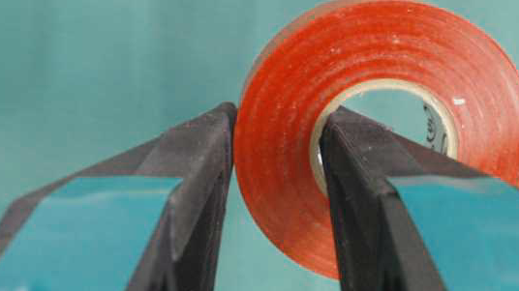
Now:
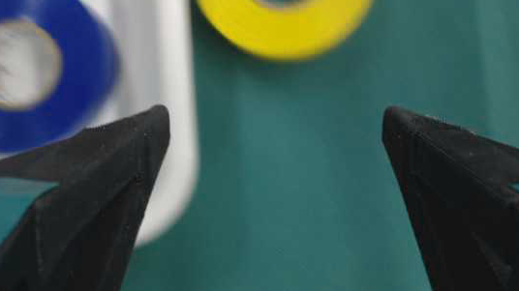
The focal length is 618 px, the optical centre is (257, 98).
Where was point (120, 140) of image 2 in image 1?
on the gripper
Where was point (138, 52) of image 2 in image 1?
out of view
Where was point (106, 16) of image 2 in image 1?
out of view
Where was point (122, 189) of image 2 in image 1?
on the gripper
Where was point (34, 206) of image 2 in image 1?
on the gripper
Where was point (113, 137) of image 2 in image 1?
on the gripper
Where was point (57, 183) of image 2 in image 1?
on the gripper
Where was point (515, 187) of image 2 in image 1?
on the gripper
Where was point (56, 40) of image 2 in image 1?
out of view
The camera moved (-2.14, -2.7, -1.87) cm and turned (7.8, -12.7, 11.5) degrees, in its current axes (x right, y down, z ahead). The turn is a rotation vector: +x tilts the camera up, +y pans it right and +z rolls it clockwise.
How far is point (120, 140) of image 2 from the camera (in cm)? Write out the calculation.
Match in image 1: it moves with the camera, so can't triangulate
Depth ≈ 13.1 cm
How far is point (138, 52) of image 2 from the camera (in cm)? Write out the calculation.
Match in image 1: out of view, so can't triangulate
Depth ≈ 26.2 cm
